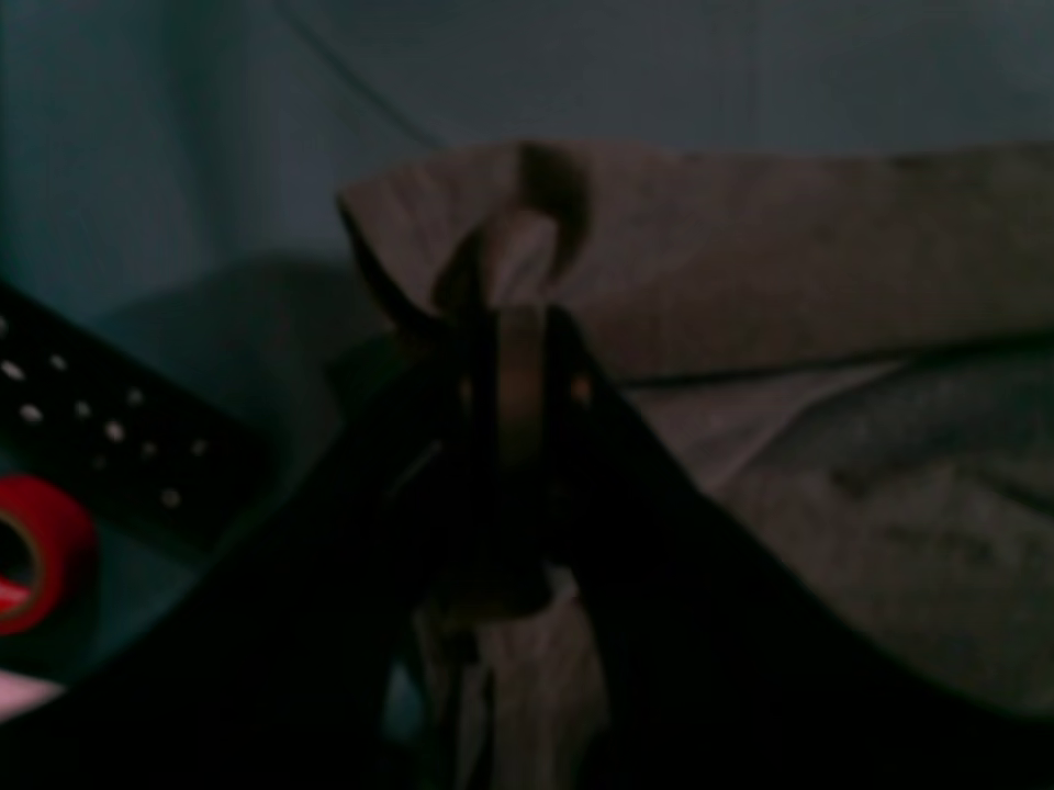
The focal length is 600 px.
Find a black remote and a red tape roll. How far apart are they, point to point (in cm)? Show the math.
Black remote: at (152, 456), depth ≈ 17.3 cm
Red tape roll: at (4, 535), depth ≈ 19.4 cm
Gap across the image ≈ 6.8 cm
Depth gap = 19.4 - 17.3 = 2.1 cm
Straight-line distance = sqrt(gap across the image^2 + depth gap^2) = sqrt(6.8^2 + 2.1^2) = 7.1 cm
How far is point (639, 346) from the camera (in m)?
0.147
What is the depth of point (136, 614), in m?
0.195
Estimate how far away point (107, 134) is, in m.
0.175
